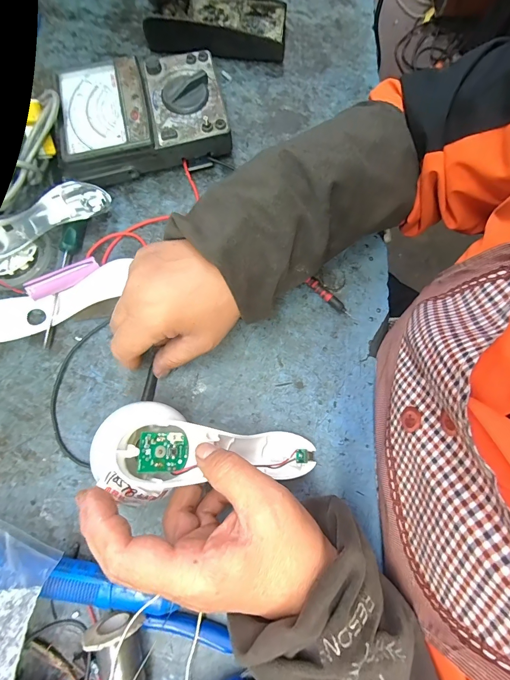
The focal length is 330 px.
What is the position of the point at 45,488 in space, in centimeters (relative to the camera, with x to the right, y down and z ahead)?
(-18.5, 13.1, 29.6)

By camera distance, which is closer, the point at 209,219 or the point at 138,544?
the point at 138,544

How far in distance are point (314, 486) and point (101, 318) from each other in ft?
0.841

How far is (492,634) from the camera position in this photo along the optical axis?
15.9 cm

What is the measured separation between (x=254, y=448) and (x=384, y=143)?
0.274 meters

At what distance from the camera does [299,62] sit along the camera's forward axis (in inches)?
15.97

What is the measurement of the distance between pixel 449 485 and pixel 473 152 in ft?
0.754

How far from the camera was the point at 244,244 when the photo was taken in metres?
0.239

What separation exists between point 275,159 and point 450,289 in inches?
6.62

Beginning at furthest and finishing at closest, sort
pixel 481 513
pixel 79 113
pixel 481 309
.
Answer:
pixel 79 113
pixel 481 309
pixel 481 513

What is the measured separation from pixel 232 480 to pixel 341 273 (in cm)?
23.4

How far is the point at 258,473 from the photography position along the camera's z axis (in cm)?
20.8

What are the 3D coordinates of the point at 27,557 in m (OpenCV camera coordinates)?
(-0.163, 0.156, 0.239)

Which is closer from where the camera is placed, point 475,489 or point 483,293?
point 475,489

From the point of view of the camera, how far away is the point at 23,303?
1.059 ft

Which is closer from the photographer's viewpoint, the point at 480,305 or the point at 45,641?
the point at 480,305

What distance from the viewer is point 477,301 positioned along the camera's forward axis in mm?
213

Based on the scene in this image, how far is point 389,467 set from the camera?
23.9 cm

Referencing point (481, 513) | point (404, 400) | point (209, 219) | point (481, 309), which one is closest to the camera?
point (481, 513)

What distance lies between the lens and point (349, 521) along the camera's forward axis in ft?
0.708

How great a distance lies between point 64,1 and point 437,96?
0.476m

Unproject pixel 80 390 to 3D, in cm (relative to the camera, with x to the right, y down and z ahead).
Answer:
(-16.3, 4.7, 31.3)

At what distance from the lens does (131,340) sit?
0.246 metres
